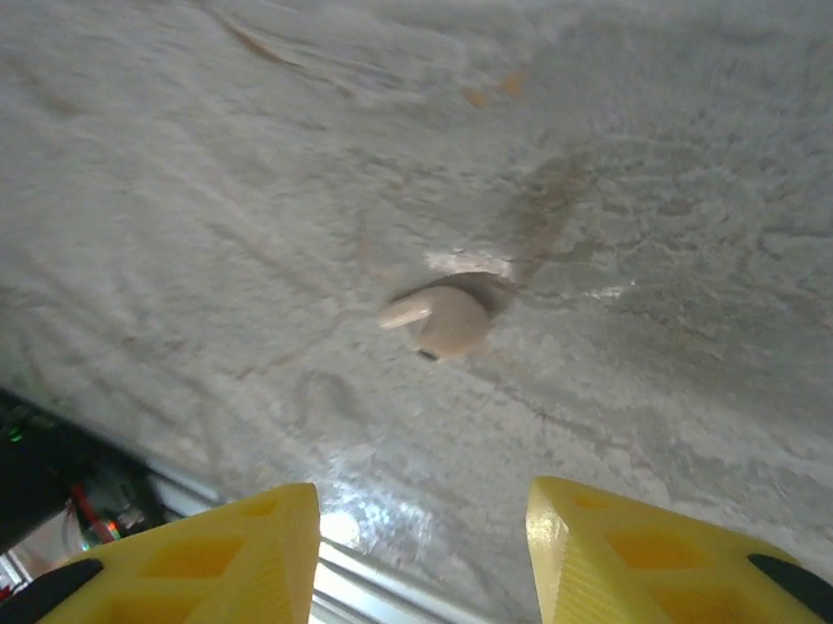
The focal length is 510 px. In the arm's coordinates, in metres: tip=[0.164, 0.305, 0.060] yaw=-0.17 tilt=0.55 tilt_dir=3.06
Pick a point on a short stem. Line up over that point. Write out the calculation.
Short stem: at (436, 320)
Going straight down, the gripper lands at: (514, 383)
Offset right in the picture ≈ -0.019 m
Offset up in the picture ≈ 0.016 m
Picture right, in the arm's axes = (cos(yaw), sin(yaw)) = (cos(-0.17), sin(-0.17)) = (0.986, -0.169)
Picture up, in the arm's axes = (-sin(yaw), cos(yaw)) = (0.169, 0.986)
Move = offset right × picture right + offset up × picture up = -0.019 × (0.986, -0.169) + 0.016 × (0.169, 0.986) = (-0.016, 0.019) m
New position = tip + move = (0.164, 0.305) + (-0.016, 0.019) = (0.148, 0.324) m
Distance to move = √((-0.016)² + 0.019²) = 0.025 m
Already lined up (within 0.02 m)? 0.025 ≥ 0.02, so no
